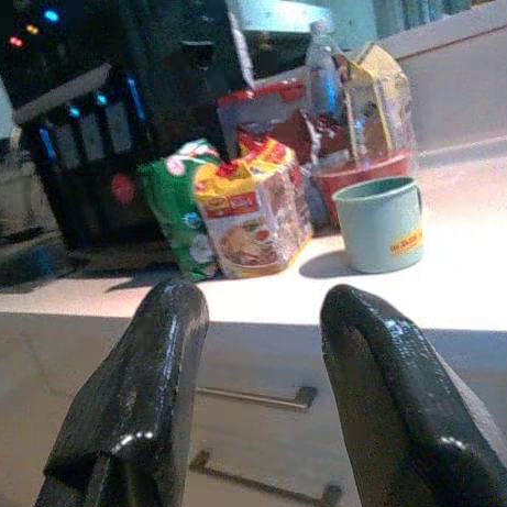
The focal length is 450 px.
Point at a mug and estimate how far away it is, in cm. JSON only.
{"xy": [379, 211], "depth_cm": 41.6}
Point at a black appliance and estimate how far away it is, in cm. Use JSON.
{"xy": [112, 81], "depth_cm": 58.8}
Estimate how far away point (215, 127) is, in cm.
67.4
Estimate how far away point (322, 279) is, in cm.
46.0
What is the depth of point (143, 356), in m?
0.070
